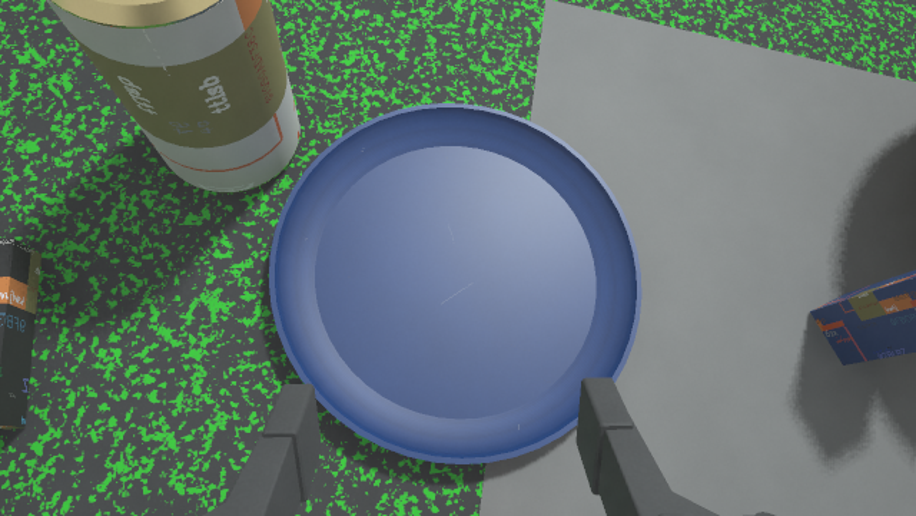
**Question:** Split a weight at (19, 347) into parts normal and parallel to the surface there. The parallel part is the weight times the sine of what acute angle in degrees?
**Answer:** 90

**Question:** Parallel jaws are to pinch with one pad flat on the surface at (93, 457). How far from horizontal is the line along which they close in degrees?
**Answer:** 90

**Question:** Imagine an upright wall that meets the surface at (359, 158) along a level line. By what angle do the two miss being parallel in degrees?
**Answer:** 63

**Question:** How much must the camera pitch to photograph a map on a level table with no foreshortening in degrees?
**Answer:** 20

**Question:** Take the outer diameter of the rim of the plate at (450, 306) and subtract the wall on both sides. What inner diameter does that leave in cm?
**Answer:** 16.8

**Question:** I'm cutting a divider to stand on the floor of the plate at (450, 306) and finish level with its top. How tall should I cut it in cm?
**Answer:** 1.0

